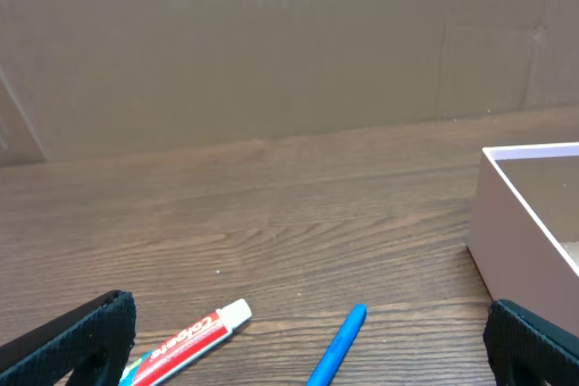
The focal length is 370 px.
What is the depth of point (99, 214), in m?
0.469
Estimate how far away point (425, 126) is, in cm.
59.7
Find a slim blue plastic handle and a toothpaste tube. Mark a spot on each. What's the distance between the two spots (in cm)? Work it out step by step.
Slim blue plastic handle: at (334, 355), depth: about 25.2 cm
Toothpaste tube: at (160, 363), depth: about 25.8 cm
Gap in the image plane: about 12.2 cm
Depth gap = 25.8 - 25.2 = 0.6 cm
Straight-line distance = sqrt(gap in the image plane^2 + depth gap^2) = sqrt(12.2^2 + 0.6^2) = 12.2 cm
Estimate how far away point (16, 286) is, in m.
0.365
